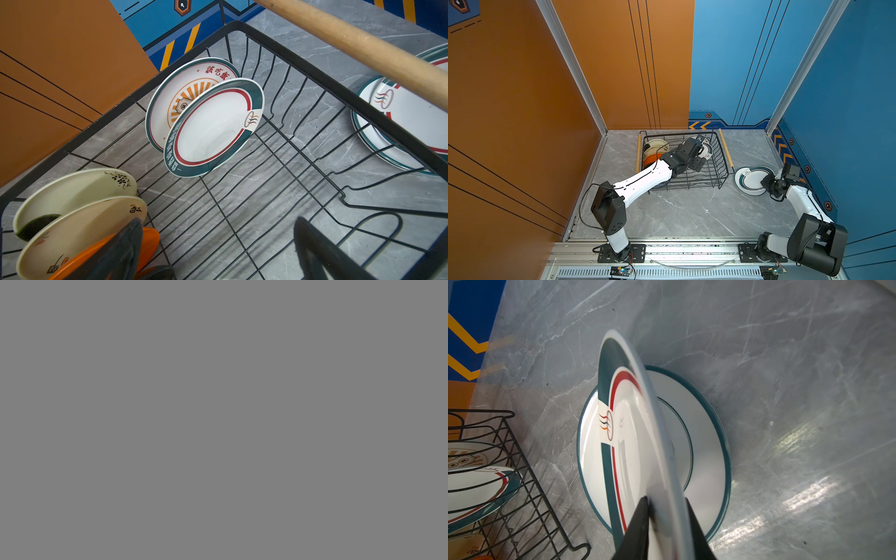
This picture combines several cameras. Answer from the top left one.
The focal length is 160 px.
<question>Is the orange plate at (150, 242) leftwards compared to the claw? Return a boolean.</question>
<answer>True</answer>
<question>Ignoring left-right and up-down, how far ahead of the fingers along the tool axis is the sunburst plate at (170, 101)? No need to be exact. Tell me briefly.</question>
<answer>Something like 0.17 metres.</answer>
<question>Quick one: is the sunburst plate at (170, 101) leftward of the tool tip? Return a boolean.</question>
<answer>True</answer>
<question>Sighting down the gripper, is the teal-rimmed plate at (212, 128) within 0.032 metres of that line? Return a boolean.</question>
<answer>True</answer>
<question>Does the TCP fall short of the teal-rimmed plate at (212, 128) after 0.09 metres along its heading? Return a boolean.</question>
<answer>True</answer>
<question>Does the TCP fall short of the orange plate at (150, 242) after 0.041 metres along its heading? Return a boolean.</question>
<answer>True</answer>
